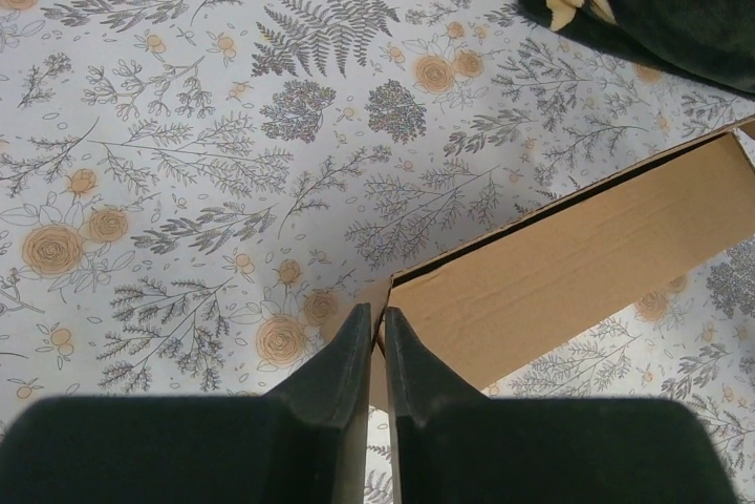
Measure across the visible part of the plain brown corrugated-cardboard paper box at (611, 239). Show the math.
Real size ≈ 6.4 cm
Edges: (588, 187), (638, 298)
Apparent size = sqrt((638 - 588)^2 + (298 - 187)^2) = 122 px
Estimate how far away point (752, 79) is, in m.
0.49
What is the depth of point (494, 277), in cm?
21.3
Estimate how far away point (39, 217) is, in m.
0.34
